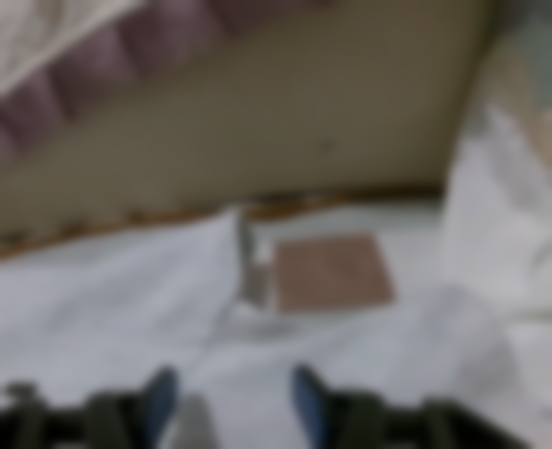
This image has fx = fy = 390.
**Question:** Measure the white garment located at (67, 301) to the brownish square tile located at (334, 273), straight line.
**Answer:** Best guess: 17.4 centimeters.

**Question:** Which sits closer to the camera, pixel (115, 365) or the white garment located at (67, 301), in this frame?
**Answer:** It looks like pixel (115, 365) is nearer.

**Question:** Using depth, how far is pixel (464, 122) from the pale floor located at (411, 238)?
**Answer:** It's about 9.5 centimeters.

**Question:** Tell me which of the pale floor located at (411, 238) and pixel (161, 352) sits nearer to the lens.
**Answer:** I'd say pixel (161, 352).

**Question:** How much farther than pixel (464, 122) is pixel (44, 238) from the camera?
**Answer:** That's about 5.5 centimeters.

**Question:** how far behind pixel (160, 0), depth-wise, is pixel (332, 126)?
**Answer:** It's 7.2 centimeters farther away.

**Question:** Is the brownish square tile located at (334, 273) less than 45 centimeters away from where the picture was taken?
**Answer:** yes

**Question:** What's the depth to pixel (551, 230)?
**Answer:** It's roughly 22.0 centimeters from the lens.

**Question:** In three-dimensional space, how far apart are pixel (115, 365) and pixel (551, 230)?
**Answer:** That's roughly 28.9 centimeters.

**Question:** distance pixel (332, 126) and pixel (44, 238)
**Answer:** They're about 26.2 centimeters apart.

